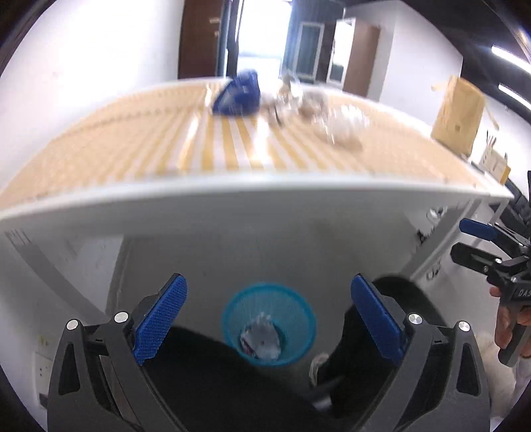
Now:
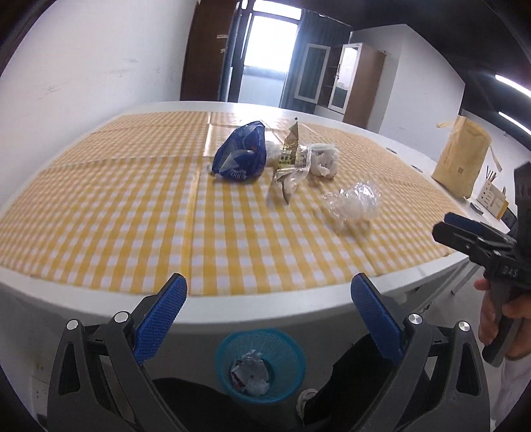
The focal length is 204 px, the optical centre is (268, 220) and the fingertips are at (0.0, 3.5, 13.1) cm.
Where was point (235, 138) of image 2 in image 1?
[233, 85]
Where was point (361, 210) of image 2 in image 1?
[350, 125]
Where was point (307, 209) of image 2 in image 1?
[301, 133]
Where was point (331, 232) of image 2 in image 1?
[325, 146]
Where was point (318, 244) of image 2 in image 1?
[313, 152]
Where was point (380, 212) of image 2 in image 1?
[373, 143]
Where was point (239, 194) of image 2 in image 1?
[237, 123]
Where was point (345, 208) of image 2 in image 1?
[335, 126]
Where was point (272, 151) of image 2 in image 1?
[267, 97]
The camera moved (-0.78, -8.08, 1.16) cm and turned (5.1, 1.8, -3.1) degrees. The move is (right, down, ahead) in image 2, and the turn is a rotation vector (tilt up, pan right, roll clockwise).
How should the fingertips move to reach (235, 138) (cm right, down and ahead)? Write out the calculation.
In image 1: (233, 85)
Lens distortion: too large to triangulate
Depth ≈ 28.3 cm
Right of the camera ≈ -4.8 cm
Down from the camera ≈ -12.1 cm
Offset = (right, down, depth) - fingertips = (-4.8, -12.1, 28.3) - (0.0, 3.5, 13.1) = (-4.8, -15.6, 15.2) cm
Between the fingers? no
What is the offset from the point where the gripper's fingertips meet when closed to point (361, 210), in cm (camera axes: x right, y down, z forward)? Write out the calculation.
In image 1: (350, 125)
Lens distortion: too large to triangulate
Depth ≈ 23.4 cm
Right of the camera ≈ 11.5 cm
Down from the camera ≈ -1.2 cm
Offset = (right, down, depth) - fingertips = (11.5, -1.2, 23.4) - (0.0, 3.5, 13.1) = (11.5, -4.7, 10.3) cm
Between the fingers? no
